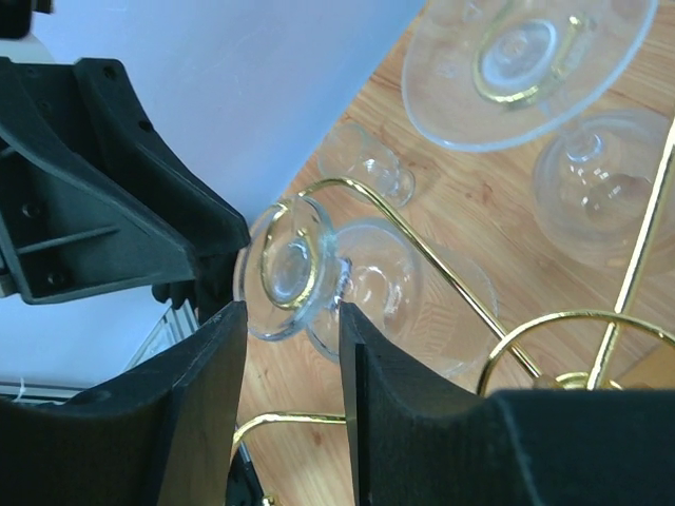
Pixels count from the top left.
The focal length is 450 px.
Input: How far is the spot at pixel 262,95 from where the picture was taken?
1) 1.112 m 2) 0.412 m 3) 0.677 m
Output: 3
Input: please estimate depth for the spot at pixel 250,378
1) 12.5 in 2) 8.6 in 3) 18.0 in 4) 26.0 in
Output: 4
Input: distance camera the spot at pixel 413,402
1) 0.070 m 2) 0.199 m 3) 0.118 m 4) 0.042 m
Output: 1
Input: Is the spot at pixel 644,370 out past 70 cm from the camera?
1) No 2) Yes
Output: 1
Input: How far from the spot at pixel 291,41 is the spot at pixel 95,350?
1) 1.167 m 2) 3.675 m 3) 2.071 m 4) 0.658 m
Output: 4
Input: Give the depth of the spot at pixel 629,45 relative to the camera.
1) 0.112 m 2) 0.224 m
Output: 1
